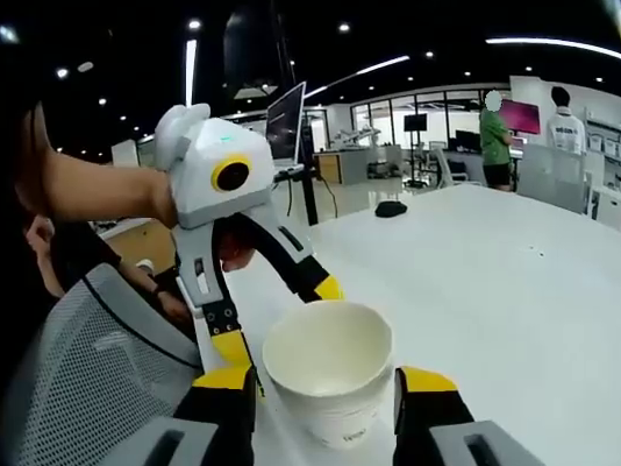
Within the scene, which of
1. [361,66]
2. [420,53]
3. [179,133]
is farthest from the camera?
[361,66]

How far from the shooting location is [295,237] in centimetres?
19.9

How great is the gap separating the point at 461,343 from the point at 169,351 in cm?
33.3

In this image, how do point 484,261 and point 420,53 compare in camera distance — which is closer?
point 484,261

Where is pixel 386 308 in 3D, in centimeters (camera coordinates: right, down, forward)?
(10.3, 10.1, 30.8)

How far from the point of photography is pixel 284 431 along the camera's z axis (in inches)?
6.43

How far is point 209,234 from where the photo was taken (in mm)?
175

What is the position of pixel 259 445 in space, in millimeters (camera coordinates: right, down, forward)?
(-48, 182, 149)

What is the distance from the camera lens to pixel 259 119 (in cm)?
553.1

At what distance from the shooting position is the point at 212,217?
0.569ft

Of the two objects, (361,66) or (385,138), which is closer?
(361,66)

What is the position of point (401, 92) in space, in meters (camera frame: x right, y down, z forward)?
(2.117, -3.424, 4.898)

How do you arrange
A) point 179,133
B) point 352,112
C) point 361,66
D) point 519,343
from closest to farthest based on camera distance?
point 179,133 → point 519,343 → point 361,66 → point 352,112

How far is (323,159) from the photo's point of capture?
5.231 meters

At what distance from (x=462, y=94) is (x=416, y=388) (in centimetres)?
617.7

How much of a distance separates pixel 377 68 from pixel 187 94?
141.05 inches

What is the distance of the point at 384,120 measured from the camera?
521.6 cm

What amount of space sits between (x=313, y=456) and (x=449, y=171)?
2417mm

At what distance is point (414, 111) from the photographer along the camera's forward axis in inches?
194.43

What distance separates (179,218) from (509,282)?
1.475 feet

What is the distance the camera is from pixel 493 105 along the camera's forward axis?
158.3cm

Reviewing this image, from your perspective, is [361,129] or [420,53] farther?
[361,129]

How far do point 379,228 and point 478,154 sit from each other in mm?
4084
